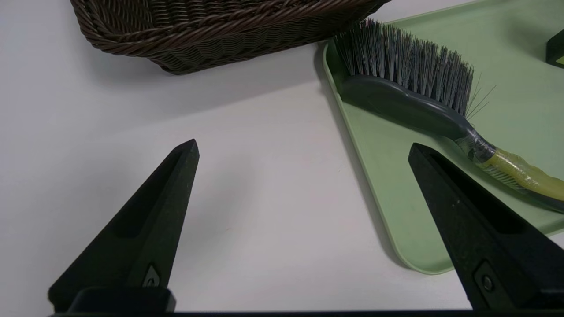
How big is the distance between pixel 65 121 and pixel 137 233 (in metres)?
0.302

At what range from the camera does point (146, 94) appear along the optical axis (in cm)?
30.9

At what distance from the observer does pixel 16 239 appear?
0.265 meters

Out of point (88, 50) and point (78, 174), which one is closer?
point (78, 174)

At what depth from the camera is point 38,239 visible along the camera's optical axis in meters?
0.265

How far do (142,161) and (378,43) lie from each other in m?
0.261

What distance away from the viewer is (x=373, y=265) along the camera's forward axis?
10.44 inches

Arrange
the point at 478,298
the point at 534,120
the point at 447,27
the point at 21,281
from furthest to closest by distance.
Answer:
the point at 447,27
the point at 534,120
the point at 21,281
the point at 478,298

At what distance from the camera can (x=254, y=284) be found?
0.848 ft

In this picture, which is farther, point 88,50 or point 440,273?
point 88,50

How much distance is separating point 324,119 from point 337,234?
12.0 centimetres

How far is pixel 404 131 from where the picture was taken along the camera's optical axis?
30.2cm

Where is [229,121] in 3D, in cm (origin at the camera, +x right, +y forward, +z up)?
(-5.5, 30.3, 4.1)

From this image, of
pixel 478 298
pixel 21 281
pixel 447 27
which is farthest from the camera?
pixel 447 27

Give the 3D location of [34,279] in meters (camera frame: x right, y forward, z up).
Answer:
(-0.225, 0.255, -0.108)

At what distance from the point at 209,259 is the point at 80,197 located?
0.143 meters

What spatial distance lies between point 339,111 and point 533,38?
0.853ft

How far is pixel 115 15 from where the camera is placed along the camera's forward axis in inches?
9.79

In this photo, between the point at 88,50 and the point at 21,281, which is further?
the point at 88,50

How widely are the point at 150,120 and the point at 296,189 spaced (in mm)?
171

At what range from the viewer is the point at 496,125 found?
0.306 m

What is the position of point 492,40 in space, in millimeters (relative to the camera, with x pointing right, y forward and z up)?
(253, 337, 144)

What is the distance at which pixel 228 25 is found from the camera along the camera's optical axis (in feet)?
0.722
